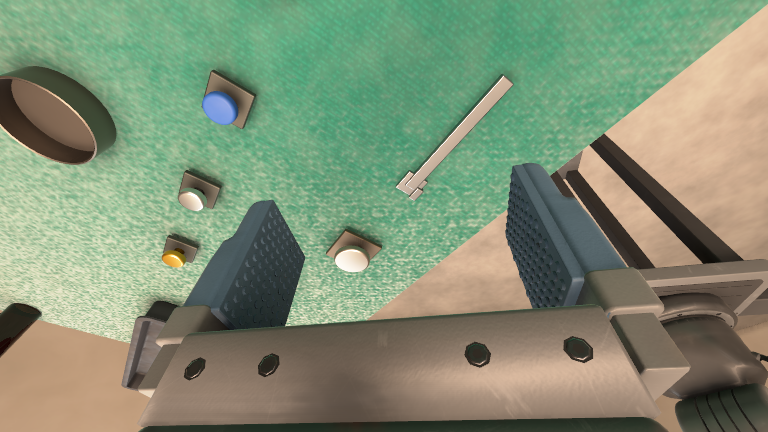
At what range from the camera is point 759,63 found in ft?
3.343

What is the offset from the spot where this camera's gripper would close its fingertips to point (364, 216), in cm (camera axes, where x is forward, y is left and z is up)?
(35.0, 3.5, 0.0)

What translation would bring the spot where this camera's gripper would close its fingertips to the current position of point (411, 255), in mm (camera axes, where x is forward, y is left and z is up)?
(408, -45, -70)

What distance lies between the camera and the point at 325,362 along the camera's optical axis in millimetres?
62

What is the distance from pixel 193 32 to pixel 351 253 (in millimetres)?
339

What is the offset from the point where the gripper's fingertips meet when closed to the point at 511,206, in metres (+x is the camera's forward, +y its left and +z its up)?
(-0.015, -0.045, 0.004)

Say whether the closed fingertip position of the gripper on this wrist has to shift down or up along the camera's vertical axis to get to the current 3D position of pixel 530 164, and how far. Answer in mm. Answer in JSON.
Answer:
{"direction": "up", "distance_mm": 19}

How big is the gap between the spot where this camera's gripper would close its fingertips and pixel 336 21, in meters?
0.269

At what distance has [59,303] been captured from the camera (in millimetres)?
694

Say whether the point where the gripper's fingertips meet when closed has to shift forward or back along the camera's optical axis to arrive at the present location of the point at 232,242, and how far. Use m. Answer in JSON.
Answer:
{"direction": "back", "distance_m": 0.023}

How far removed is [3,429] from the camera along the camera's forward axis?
163.9 centimetres

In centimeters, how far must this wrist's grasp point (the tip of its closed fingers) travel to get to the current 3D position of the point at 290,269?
5.0

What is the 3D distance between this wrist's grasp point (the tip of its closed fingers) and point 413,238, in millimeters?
384

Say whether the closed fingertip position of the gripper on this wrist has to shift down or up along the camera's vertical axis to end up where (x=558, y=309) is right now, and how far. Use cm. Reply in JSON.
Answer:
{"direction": "down", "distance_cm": 1.8}

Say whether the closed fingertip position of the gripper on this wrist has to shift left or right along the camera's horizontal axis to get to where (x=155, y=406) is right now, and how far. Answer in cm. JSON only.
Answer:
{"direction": "left", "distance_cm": 5.1}

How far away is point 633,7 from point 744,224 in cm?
196.5

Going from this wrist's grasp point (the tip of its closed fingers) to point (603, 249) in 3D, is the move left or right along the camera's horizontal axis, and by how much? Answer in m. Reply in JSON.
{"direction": "right", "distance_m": 0.052}

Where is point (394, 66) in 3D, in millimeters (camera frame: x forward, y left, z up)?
(332, -12, 164)

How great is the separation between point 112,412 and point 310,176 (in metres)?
2.530

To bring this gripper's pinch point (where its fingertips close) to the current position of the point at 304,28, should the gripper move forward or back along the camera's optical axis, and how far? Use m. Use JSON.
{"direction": "forward", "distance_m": 0.180}
